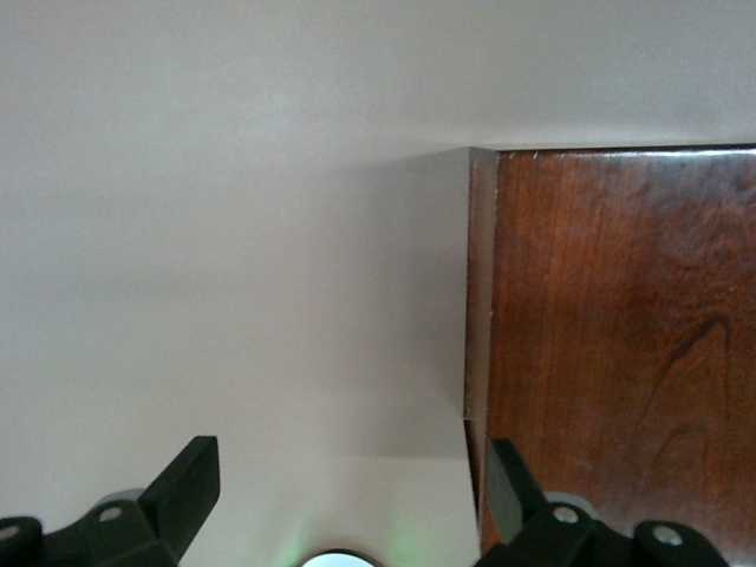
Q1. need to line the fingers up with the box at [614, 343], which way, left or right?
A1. Right!

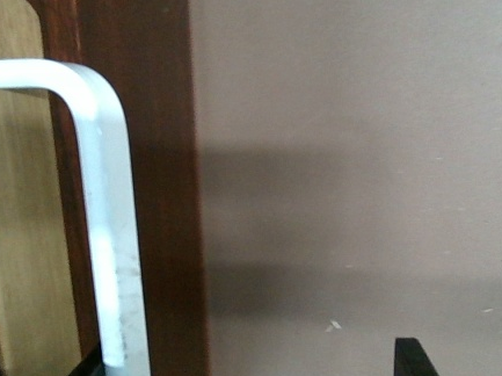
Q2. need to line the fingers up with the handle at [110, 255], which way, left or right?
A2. Left!

